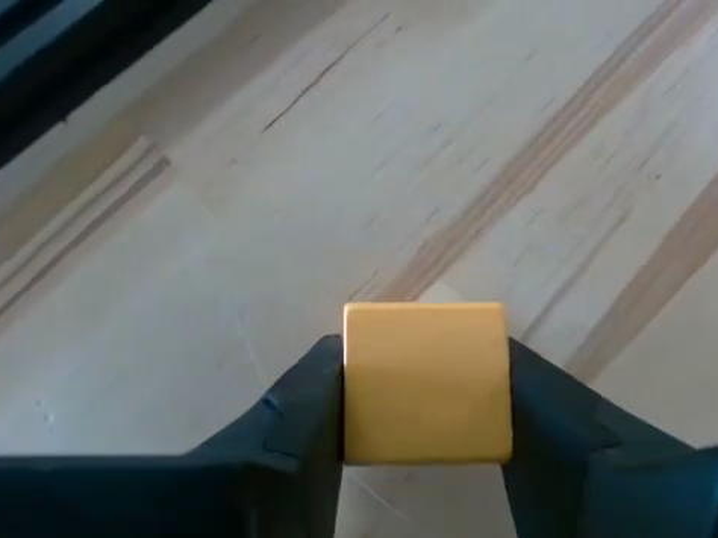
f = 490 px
width of the small orange block at (426,349) in scene: 29 mm
depth of the small orange block at (426,349): 88 mm
